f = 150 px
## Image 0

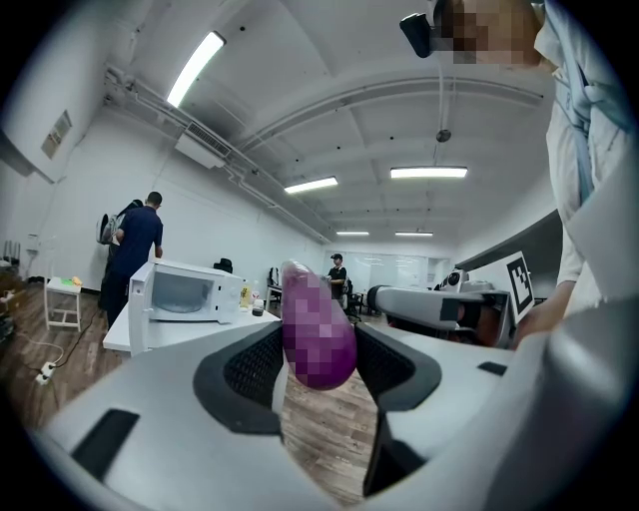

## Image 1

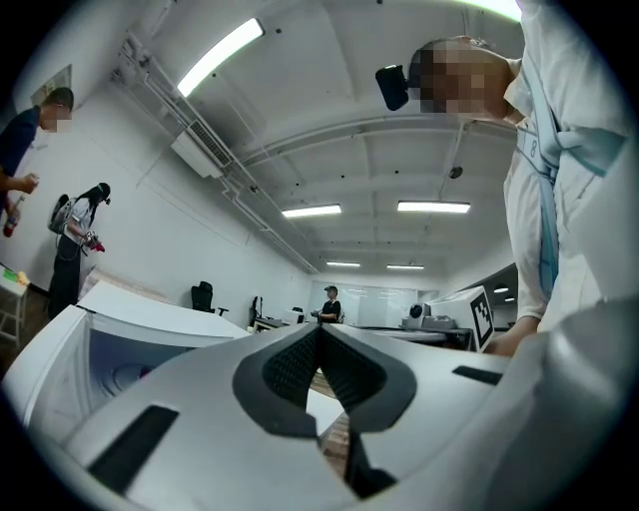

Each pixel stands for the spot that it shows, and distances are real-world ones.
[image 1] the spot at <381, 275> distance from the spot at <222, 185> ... 607 centimeters
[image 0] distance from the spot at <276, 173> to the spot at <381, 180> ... 287 centimeters
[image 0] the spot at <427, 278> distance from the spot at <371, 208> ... 339 centimeters
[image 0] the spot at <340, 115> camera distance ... 199 centimeters
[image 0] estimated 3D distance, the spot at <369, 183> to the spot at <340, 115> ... 209 centimeters
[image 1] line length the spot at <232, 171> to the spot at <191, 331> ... 319 centimeters
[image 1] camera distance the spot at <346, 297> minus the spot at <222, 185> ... 290 centimeters
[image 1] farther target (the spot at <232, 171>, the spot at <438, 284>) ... The spot at <438, 284>
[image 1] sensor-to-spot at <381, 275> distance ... 579 centimeters
